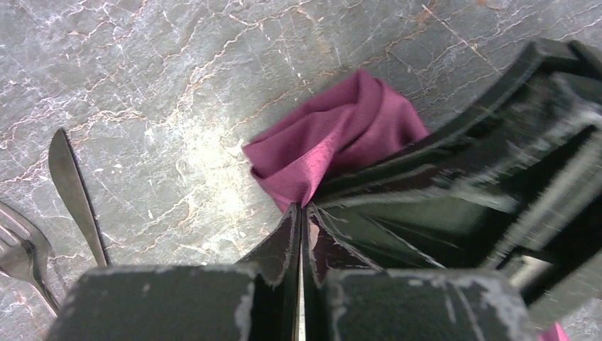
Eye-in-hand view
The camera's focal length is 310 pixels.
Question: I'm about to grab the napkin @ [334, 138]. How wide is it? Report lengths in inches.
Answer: My estimate is 1.7 in.

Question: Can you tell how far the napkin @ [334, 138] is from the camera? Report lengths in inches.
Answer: Somewhere near 5.6 in.

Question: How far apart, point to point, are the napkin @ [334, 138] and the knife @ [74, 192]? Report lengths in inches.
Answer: Somewhere around 5.7 in.

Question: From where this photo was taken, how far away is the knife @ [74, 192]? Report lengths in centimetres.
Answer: About 16.8 cm from the camera.

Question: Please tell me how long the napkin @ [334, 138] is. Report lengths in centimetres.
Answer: around 8.4 cm

